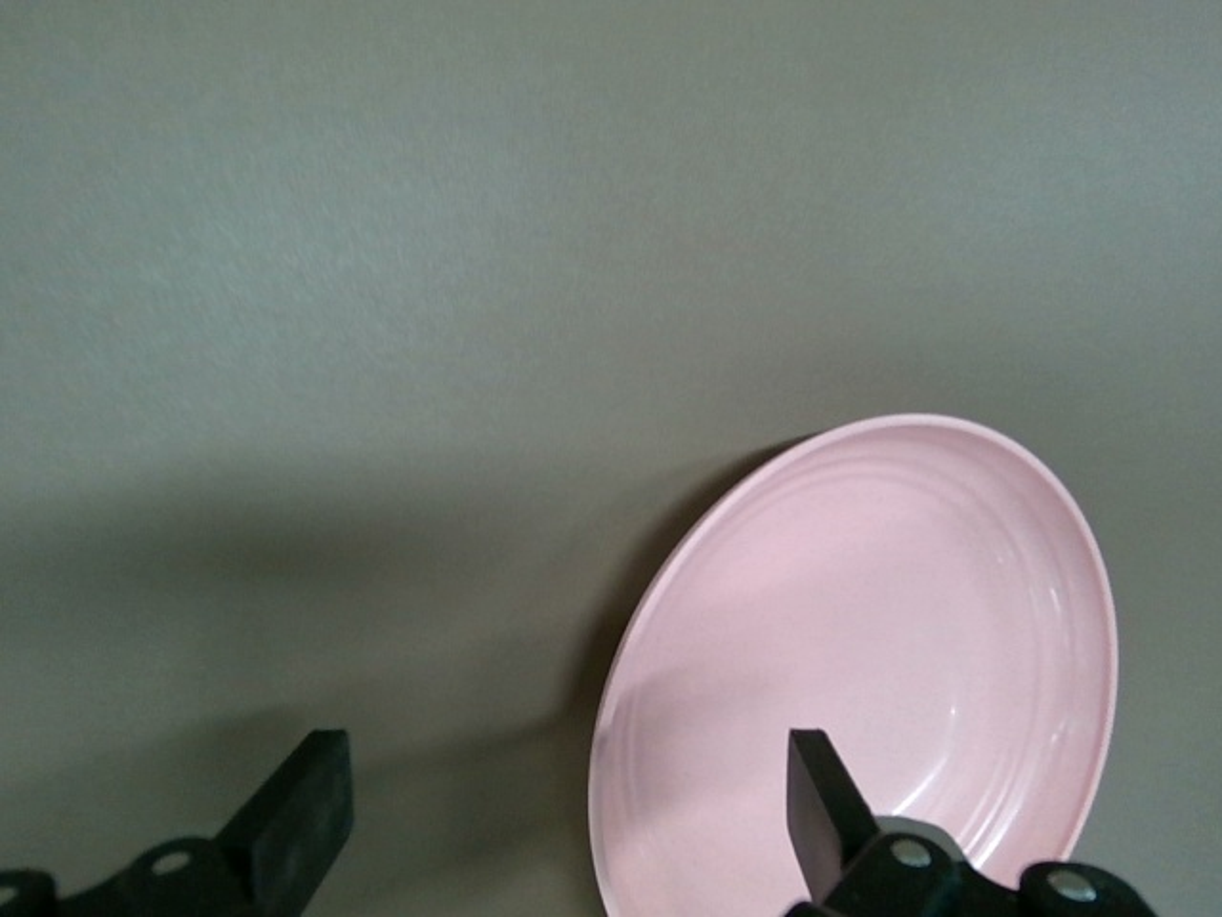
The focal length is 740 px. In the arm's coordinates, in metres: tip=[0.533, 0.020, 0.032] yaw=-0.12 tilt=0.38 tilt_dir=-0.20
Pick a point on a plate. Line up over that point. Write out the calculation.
Plate: pixel (898, 591)
Going straight down, the gripper lands at: (524, 680)
Offset right in the picture ≈ 0.129 m
Offset up in the picture ≈ 0.008 m
Picture right, in the arm's axes = (cos(yaw), sin(yaw)) = (cos(-0.12), sin(-0.12)) = (0.993, -0.120)
Picture up, in the arm's axes = (-sin(yaw), cos(yaw)) = (0.120, 0.993)
Move = offset right × picture right + offset up × picture up = 0.129 × (0.993, -0.120) + 0.008 × (0.120, 0.993) = (0.129, -0.008) m
Target = tip + move = (0.533, 0.020) + (0.129, -0.008) = (0.662, 0.012) m
Distance to move = √(0.129² + (-0.008)²) = 0.129 m
Lined up to begin with (within 0.02 m)? 0.129 ≥ 0.02, so no
